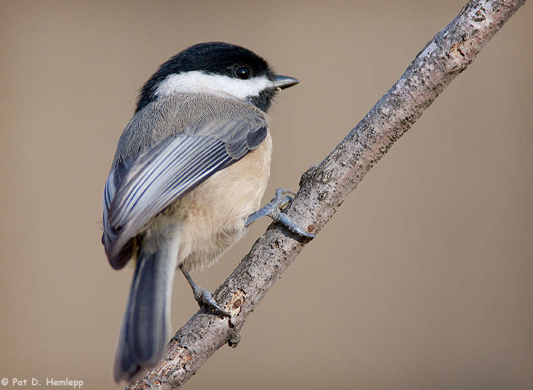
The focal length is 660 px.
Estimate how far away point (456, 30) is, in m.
0.175
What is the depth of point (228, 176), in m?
0.203
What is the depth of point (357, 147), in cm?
18.5
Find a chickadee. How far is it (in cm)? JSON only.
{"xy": [187, 183], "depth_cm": 19.0}
